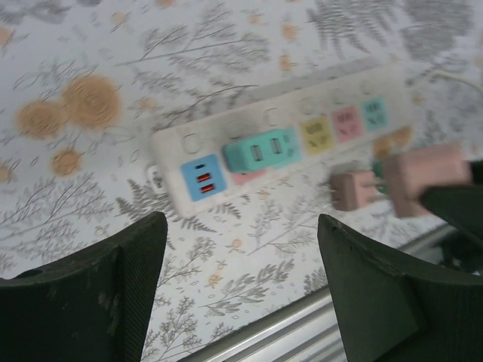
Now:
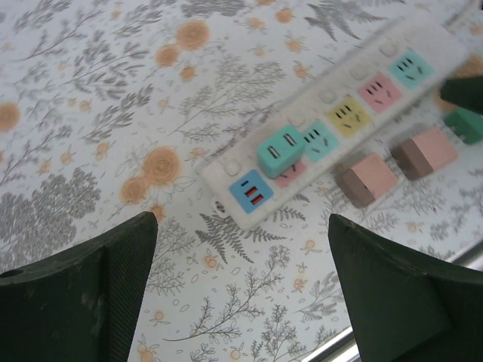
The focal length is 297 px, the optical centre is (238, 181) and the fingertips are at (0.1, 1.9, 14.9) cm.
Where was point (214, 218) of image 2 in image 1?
[145, 189]
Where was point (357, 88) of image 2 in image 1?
[332, 111]
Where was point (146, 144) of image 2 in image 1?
[78, 63]
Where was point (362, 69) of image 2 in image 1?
[342, 94]
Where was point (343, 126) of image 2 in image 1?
[309, 143]
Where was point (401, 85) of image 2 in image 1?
[364, 125]
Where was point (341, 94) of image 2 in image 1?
[318, 110]
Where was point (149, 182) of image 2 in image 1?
[69, 117]
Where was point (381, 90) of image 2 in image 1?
[348, 122]
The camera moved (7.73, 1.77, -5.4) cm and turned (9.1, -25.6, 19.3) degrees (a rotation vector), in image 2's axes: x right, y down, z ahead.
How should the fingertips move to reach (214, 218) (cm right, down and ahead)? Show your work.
Same point in image 1: (145, 189)
Lens distortion: small
With the camera's turn undone = (145, 189) rotated by (-9.1, 25.6, -19.3) degrees = (294, 244)
Parallax in x = 294 - 214 = 80 px
Pixels from centre = 294 - 238 = 56 px
Depth = (focal length · move right - pixels from centre · move ahead) / parallax = (297 · 7.73 - 56 · (-5.4)) / 80 = (2295.81 - (-302.4)) / 80 = 2598.21 / 80 = 32.5 cm
Right of the camera = (x - centre x) · depth / focal length = (214 - 238) · 32.5 / 297 = -2.6 cm
Down from the camera = (y - centre y) · depth / focal length = (218 - 181) · 32.5 / 297 = 4.0 cm
From the fingertips = (right, down, depth) - fingertips = (-2.6, 4.0, 32.5) - (0.1, 1.9, 14.9) = (-2.7, 2.1, 17.6) cm
Between the fingers? no
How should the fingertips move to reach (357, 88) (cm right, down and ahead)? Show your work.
Same point in image 1: (332, 111)
Lens distortion: small
With the camera's turn undone = (332, 111) rotated by (-9.1, 25.6, -19.3) degrees = (474, 89)
Parallax in x = 474 - 357 = 117 px
Pixels from centre = 474 - 238 = 236 px
Depth = (focal length · move right - pixels from centre · move ahead) / parallax = (297 · 7.73 - 236 · (-5.4)) / 117 = (2295.81 - (-1274.4)) / 117 = 3570.21 / 117 = 30.5 cm
Right of the camera ≈ 12.3 cm
Down from the camera ≈ -9.7 cm
From the fingertips = (right, down, depth) - fingertips = (12.3, -9.7, 30.5) - (0.1, 1.9, 14.9) = (12.2, -11.6, 15.6) cm
Between the fingers? no
